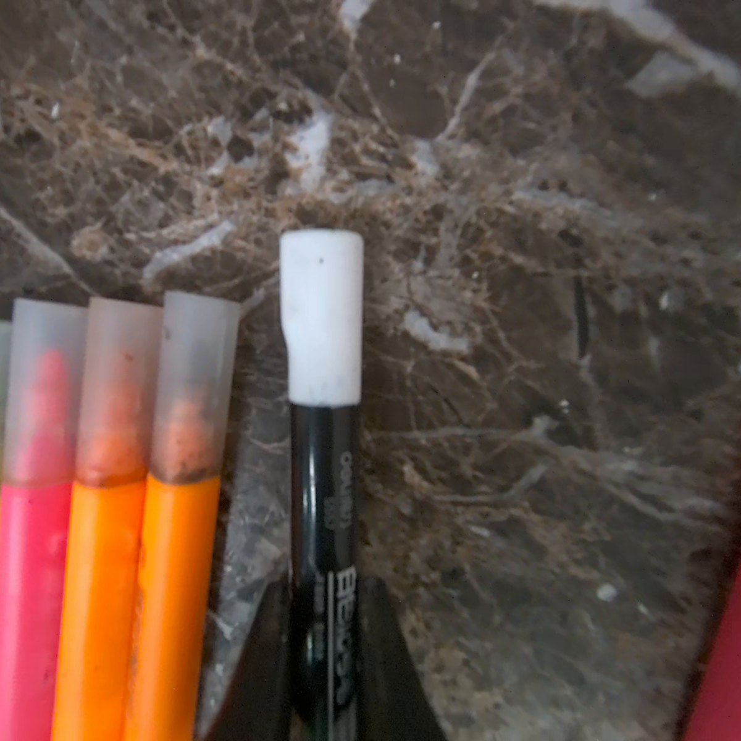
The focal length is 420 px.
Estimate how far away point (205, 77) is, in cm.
9.0
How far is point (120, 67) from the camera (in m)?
0.091
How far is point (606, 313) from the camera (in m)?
0.091
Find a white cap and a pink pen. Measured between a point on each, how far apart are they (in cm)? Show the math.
White cap: at (320, 253), depth ≈ 7.8 cm
Pink pen: at (48, 325), depth ≈ 8.5 cm
Offset in the image plane ≈ 5.7 cm
Depth offset = 8.5 - 7.8 = 0.7 cm
Total distance = √(offset in the image plane² + depth offset²) = √(5.7² + 0.7²) = 5.7 cm
